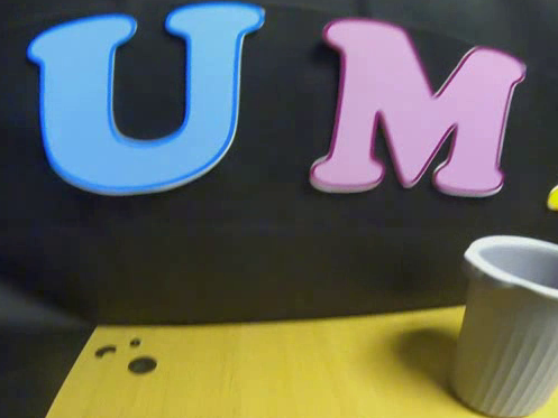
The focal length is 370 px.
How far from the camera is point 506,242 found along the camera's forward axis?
430 mm

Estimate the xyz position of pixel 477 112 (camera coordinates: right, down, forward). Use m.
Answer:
(0.254, -0.156, 0.409)

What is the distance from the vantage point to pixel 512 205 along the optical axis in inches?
18.49

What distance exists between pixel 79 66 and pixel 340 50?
11.84 inches

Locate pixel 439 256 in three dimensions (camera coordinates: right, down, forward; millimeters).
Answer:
(246, 76, 507)

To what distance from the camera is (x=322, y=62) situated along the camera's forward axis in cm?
38.2

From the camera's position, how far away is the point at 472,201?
470mm

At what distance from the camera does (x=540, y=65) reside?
380mm

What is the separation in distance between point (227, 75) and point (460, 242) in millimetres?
421

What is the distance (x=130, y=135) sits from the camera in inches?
15.30

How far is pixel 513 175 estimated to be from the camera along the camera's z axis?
45.2 centimetres

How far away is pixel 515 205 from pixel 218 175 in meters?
0.44

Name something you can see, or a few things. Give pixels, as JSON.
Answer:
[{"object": "bin", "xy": [527, 331]}, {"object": "wooden desktop", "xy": [268, 375]}]

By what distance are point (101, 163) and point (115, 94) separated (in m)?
0.09

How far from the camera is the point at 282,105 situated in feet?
1.31

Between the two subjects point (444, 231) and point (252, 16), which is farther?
point (444, 231)
